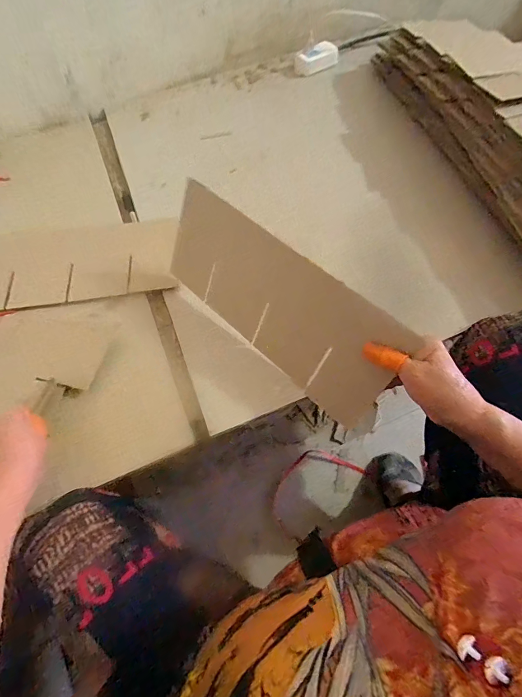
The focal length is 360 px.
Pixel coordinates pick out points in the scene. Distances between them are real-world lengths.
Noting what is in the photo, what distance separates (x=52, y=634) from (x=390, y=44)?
3.388 feet

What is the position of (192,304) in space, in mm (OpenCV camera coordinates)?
(-102, -65, 535)

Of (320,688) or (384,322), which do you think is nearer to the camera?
(320,688)

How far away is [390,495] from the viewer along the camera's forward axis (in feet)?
2.445

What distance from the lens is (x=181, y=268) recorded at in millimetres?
534

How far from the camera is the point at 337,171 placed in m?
0.628

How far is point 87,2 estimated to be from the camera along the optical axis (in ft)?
2.158

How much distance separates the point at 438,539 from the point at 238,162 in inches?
26.30

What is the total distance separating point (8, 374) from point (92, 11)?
2.263ft

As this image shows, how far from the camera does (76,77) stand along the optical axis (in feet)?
2.377

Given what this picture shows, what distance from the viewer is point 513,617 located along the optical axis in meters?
0.183

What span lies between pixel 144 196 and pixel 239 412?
44.7 cm

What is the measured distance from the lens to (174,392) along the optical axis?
18.89 inches

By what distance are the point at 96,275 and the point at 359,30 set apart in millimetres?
899

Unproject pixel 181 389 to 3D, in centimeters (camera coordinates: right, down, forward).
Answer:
(-10.6, 5.5, 48.1)

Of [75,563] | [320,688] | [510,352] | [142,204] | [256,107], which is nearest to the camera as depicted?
[320,688]

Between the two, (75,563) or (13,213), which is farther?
(13,213)

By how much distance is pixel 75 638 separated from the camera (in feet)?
1.037

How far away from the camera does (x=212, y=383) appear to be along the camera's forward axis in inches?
18.92

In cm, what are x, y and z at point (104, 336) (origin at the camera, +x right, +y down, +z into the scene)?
(-22.9, -1.7, 52.4)

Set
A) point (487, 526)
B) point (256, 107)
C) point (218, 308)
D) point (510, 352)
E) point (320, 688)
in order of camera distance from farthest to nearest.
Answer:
point (256, 107), point (218, 308), point (510, 352), point (487, 526), point (320, 688)

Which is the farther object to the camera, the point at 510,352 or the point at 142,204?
the point at 142,204

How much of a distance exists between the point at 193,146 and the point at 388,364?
588 millimetres
